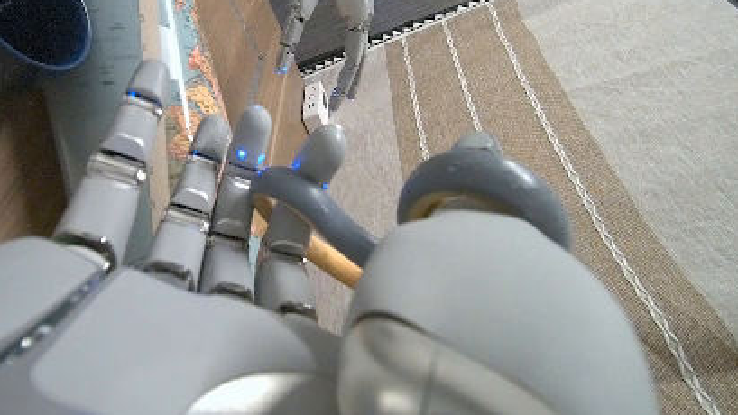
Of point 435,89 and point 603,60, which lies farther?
point 435,89

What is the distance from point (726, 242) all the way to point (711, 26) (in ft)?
1.394

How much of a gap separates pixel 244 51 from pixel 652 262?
70.7 centimetres

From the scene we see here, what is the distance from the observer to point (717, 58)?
2.557 ft

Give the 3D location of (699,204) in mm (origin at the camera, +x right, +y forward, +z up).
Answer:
(440, 644, 4)

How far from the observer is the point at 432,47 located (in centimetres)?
105.7

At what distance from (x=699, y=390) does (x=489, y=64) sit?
25.67 inches

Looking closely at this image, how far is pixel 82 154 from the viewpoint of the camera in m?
0.249

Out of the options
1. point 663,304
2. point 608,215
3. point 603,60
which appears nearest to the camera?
point 663,304

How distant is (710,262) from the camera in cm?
59.2

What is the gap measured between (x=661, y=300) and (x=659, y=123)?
0.299 metres

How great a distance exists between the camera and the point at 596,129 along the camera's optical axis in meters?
0.768

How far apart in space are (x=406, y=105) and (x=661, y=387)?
639 mm

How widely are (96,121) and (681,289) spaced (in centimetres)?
67.0

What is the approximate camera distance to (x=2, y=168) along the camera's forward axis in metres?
0.251

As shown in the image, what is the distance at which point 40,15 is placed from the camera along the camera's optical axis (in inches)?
9.00

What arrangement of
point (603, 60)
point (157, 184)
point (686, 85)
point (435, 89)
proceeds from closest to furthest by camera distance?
point (157, 184)
point (686, 85)
point (603, 60)
point (435, 89)

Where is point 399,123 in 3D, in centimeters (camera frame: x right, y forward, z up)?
(6.1, 93.4, 17.6)

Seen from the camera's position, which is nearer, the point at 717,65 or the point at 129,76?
the point at 129,76

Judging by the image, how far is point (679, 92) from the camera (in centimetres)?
76.0

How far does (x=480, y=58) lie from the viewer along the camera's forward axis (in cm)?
97.3

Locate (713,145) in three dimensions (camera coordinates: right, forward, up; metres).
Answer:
(0.490, 0.690, 0.085)

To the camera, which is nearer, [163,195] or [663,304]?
[163,195]
